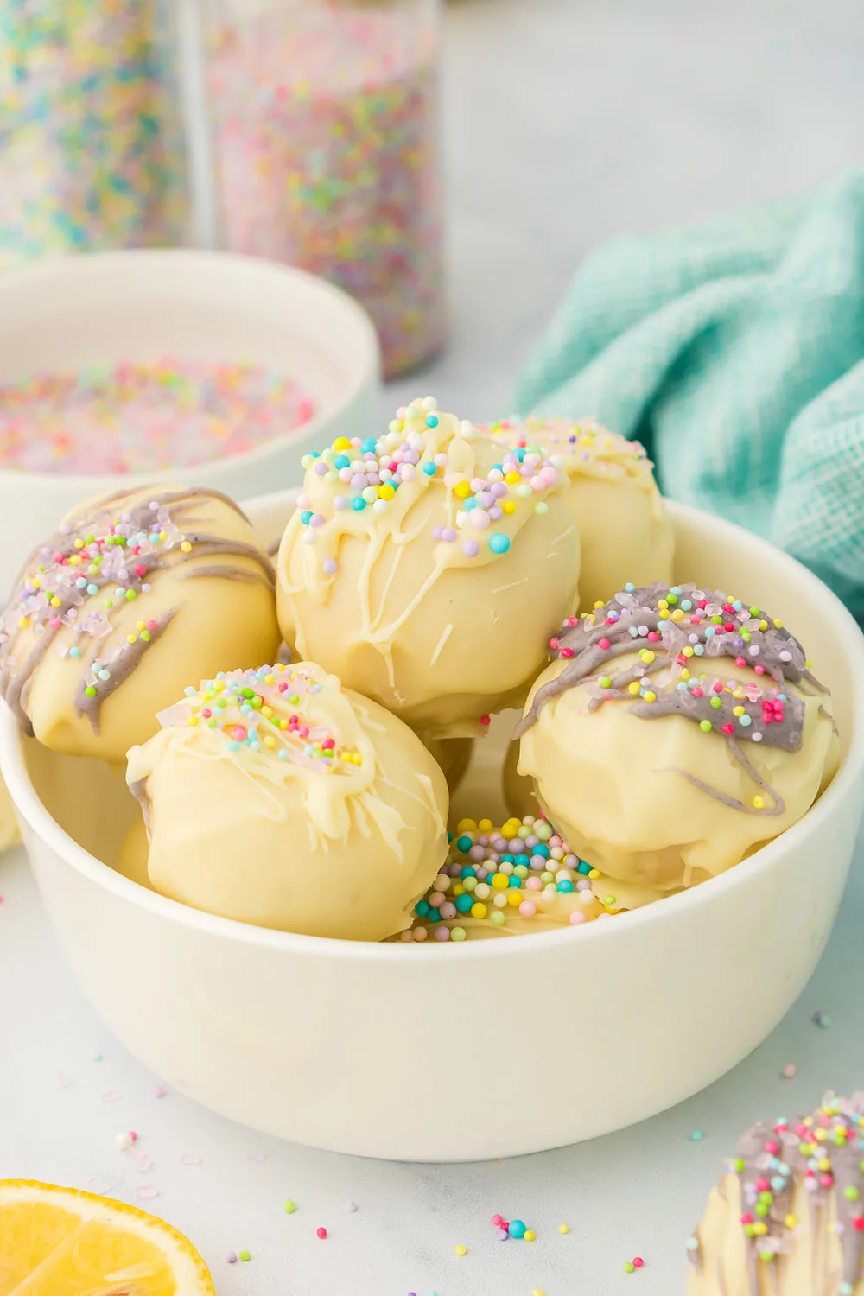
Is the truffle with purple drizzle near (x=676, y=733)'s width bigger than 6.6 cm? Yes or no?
No.
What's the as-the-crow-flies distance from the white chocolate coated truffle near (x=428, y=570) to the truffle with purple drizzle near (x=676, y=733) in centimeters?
3.8 cm.
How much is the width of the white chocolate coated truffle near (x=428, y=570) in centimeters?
3.8 cm.
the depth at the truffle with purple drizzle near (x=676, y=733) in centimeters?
27.6 cm.
